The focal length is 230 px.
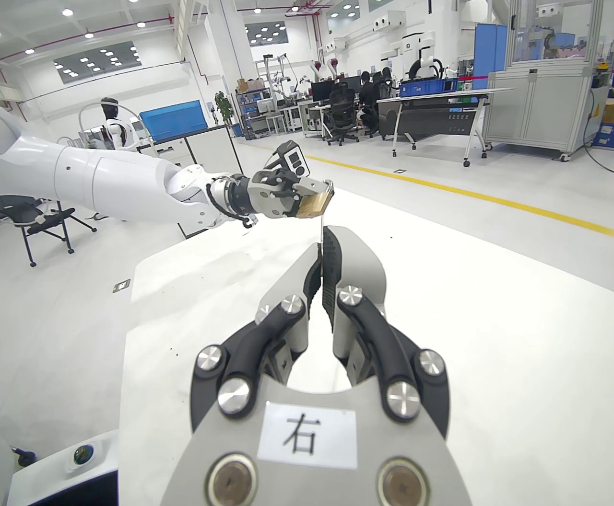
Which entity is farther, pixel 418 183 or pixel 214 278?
pixel 418 183

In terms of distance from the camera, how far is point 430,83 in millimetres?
2616

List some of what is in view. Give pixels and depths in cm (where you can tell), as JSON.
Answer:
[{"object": "lock", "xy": [313, 204], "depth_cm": 31.7}, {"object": "blue bin", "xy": [425, 87], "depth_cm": 269.1}, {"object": "key", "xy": [322, 235]}, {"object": "table", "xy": [479, 311], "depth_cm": 28.0}]

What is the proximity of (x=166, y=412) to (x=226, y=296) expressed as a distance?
0.643ft

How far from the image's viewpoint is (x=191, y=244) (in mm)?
633

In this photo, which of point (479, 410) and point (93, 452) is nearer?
point (479, 410)

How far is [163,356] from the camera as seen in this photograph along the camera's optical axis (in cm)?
33.2

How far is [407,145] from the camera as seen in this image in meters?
3.811

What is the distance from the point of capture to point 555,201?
163.7cm

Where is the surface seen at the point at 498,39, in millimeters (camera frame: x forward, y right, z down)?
(5480, 5020, -5226)

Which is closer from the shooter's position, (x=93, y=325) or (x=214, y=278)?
(x=214, y=278)

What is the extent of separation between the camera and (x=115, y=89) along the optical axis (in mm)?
5174

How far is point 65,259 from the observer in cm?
287.2

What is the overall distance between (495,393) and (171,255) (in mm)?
699

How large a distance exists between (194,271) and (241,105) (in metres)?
6.664

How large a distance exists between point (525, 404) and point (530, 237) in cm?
172.7

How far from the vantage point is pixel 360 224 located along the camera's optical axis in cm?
51.7

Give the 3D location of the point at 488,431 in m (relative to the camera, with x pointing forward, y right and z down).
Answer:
(0.180, 0.158, 0.174)
